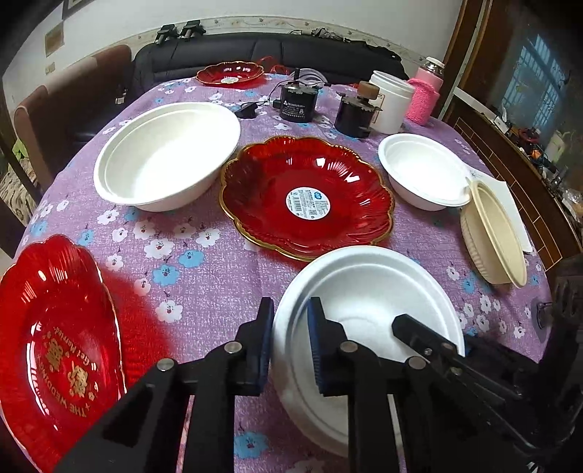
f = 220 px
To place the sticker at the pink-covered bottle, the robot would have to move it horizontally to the right in the image.
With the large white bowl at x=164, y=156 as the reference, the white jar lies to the right in the picture.
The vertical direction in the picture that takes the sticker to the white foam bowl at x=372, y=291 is down.
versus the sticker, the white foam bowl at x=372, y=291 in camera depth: closer
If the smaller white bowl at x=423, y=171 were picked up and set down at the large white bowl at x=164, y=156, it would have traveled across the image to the left.
